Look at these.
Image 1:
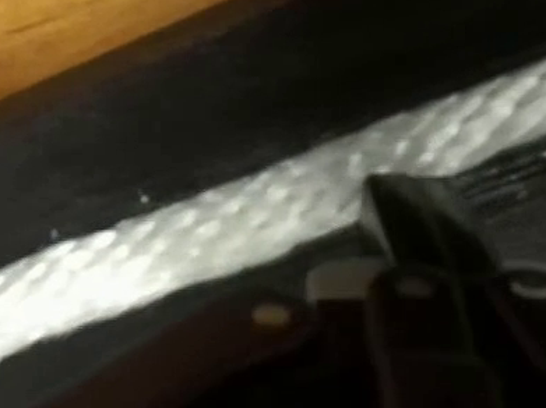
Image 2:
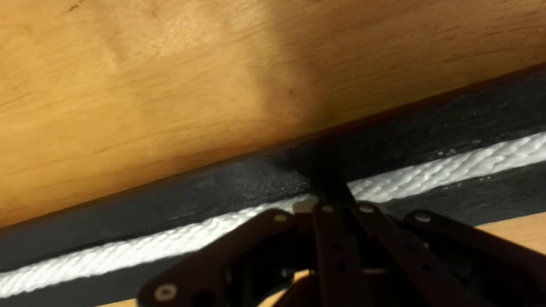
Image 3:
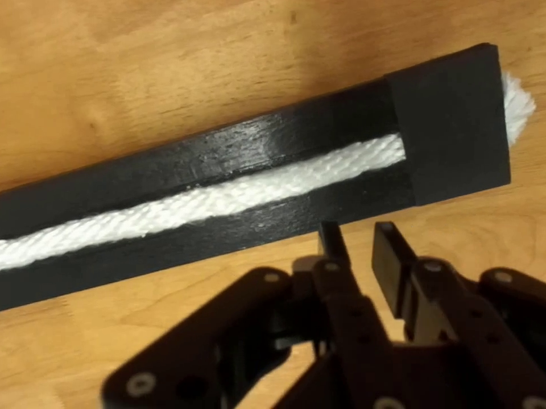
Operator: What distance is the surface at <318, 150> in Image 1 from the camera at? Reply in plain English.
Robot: Looking through the camera, the surface at <318, 150> in Image 1 is about 17.7 cm away.
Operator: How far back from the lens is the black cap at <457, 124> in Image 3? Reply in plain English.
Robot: The black cap at <457, 124> in Image 3 has a depth from the camera of 20.1 cm.
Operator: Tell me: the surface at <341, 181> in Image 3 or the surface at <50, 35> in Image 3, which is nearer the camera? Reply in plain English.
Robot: For the surface at <341, 181> in Image 3 versus the surface at <50, 35> in Image 3, closer to the camera is the surface at <341, 181> in Image 3.
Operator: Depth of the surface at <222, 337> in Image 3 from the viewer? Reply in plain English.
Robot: The z-distance from the camera to the surface at <222, 337> in Image 3 is 9.6 cm.
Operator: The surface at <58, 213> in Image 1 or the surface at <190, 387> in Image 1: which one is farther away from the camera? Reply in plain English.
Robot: Of the surface at <58, 213> in Image 1 and the surface at <190, 387> in Image 1, the one sitting further away is the surface at <58, 213> in Image 1.
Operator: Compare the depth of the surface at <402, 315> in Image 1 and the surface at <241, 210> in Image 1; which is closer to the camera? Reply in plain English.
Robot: Of the surface at <402, 315> in Image 1 and the surface at <241, 210> in Image 1, the one in front from the camera's view is the surface at <402, 315> in Image 1.
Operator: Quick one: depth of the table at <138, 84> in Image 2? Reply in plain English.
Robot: As far as I can tell, the table at <138, 84> in Image 2 is 21.9 cm from the camera.
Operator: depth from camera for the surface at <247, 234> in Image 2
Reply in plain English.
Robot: The distance from the camera to the surface at <247, 234> in Image 2 is 10.9 cm.
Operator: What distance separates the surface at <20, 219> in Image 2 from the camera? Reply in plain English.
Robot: The distance between the lens and the surface at <20, 219> in Image 2 is 27.7 cm.
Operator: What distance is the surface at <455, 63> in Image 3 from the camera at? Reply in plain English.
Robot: The camera depth at the surface at <455, 63> in Image 3 is 19.2 cm.
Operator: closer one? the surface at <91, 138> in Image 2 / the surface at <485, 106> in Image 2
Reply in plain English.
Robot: The surface at <91, 138> in Image 2 and the surface at <485, 106> in Image 2 differ in depth, and the closer of them is the surface at <485, 106> in Image 2.
